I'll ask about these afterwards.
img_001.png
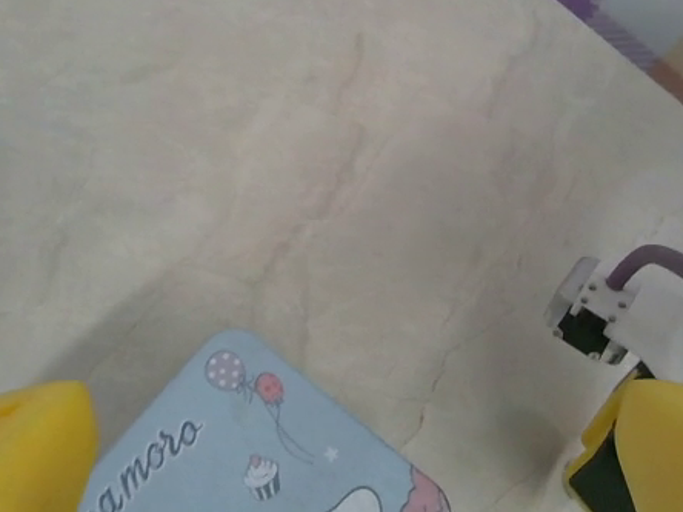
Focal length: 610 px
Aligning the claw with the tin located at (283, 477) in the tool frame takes 0.027 m to the left and 0.136 m down.
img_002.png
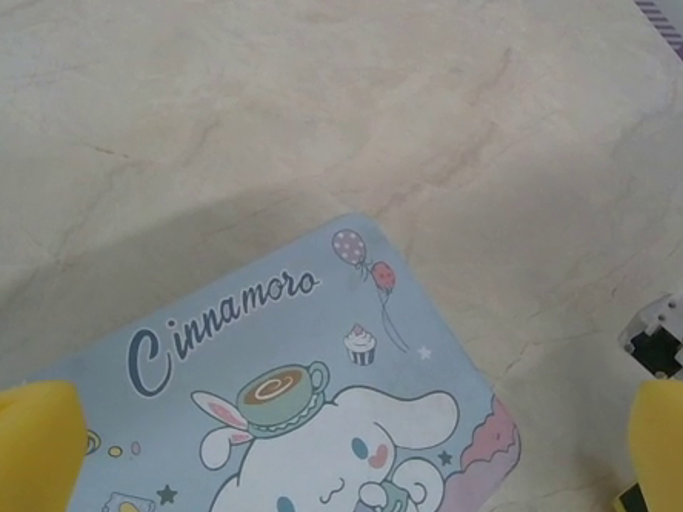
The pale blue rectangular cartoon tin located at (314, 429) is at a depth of 0.222 m.
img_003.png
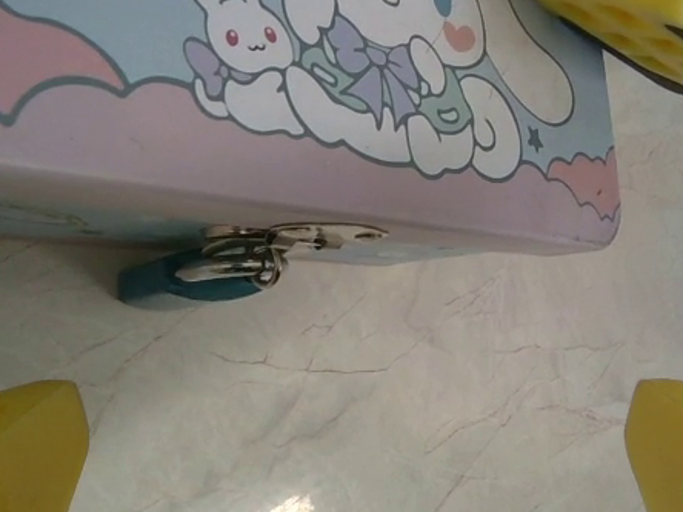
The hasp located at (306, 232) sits 0.030 m from the gripper's fingertips.
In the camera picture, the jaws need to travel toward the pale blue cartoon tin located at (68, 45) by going up.
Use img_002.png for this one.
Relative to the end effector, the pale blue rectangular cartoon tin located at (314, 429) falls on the left.
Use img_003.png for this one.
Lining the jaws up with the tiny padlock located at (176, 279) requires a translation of 0.037 m to the left and 0.001 m up.
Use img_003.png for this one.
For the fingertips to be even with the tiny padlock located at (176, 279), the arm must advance 0.035 m.
